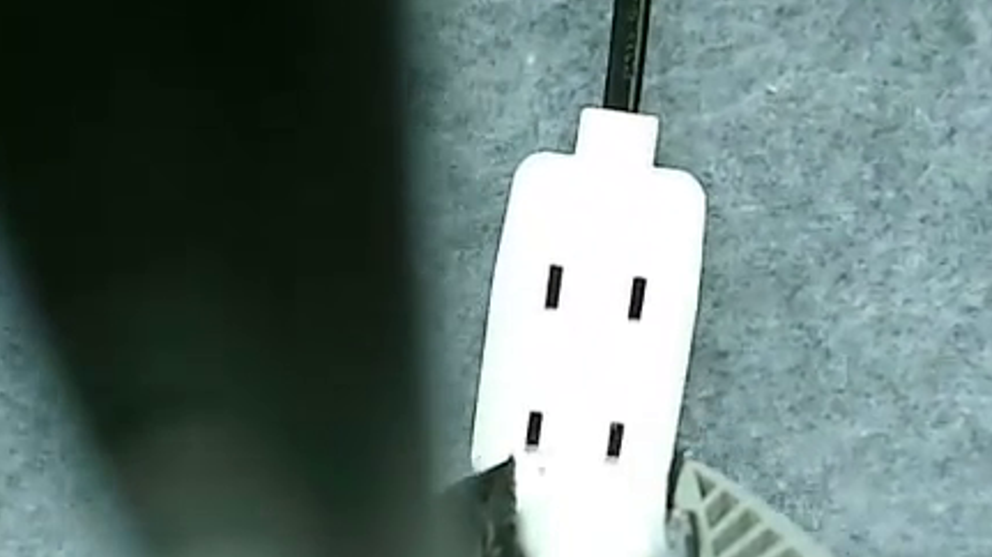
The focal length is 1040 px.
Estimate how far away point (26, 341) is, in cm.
17.4
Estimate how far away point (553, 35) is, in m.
0.159
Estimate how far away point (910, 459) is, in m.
0.171
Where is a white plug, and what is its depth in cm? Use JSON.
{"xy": [594, 300], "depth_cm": 14.7}
